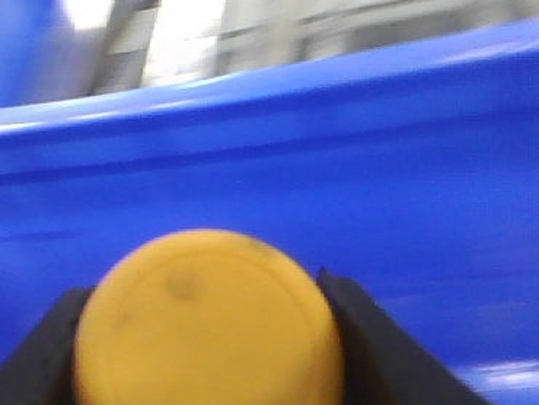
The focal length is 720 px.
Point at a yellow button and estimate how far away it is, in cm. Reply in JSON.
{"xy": [209, 369], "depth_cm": 9.7}
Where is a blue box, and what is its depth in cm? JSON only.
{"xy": [475, 172], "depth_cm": 29.7}
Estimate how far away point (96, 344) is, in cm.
9.9
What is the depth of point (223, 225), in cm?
34.5
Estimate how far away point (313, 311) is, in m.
0.101
